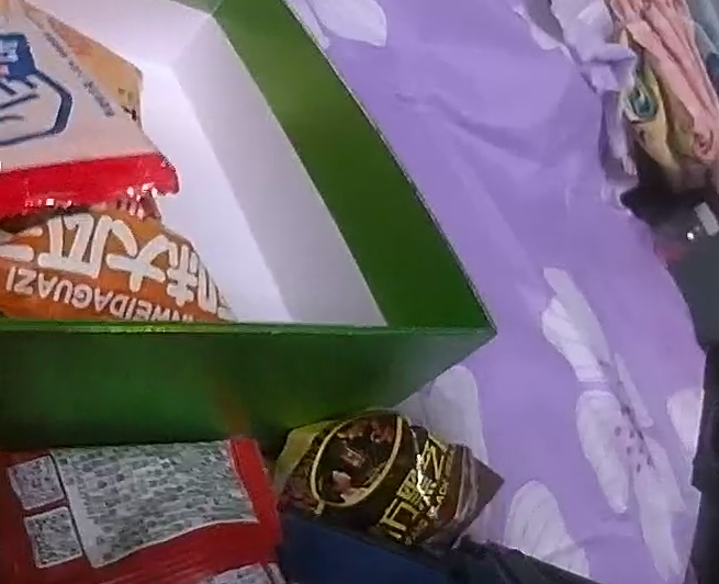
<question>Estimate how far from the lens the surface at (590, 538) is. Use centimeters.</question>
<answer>~33.0 centimeters.</answer>
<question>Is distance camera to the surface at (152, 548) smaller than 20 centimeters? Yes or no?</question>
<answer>Yes.</answer>
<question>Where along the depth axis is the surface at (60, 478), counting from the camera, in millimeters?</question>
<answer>~120 millimeters.</answer>
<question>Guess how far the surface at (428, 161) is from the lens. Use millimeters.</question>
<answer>~452 millimeters.</answer>
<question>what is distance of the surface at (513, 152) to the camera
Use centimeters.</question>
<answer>~59.9 centimeters.</answer>
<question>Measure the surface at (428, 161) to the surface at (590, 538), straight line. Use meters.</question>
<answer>~0.257 meters.</answer>
